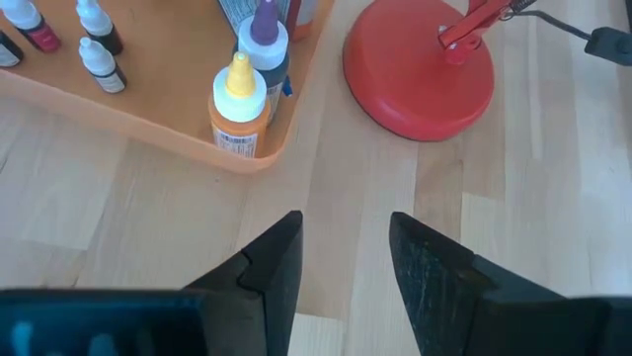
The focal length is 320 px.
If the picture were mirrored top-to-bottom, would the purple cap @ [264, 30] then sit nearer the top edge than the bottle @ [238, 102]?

No.

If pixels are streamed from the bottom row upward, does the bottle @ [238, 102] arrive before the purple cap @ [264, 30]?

Yes.

